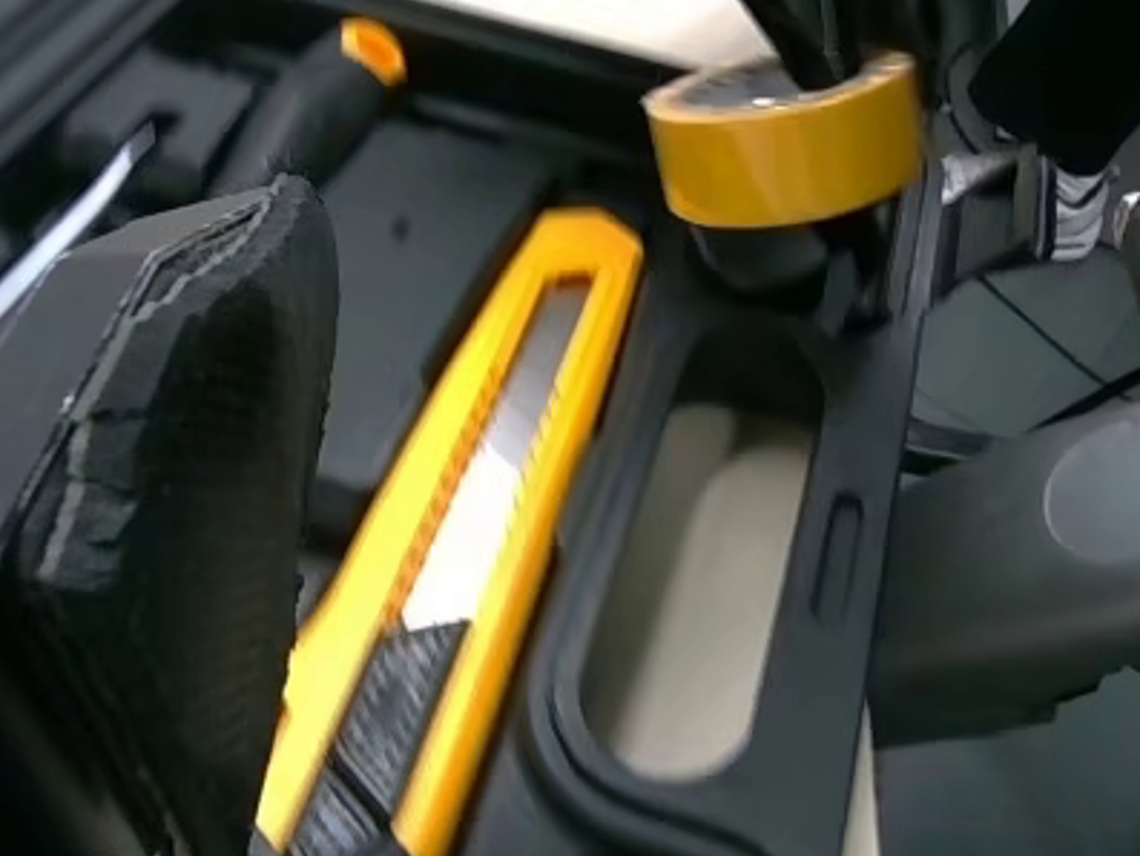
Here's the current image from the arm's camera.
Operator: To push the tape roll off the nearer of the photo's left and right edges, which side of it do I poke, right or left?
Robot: Left.
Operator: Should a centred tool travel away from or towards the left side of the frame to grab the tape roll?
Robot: Away from.
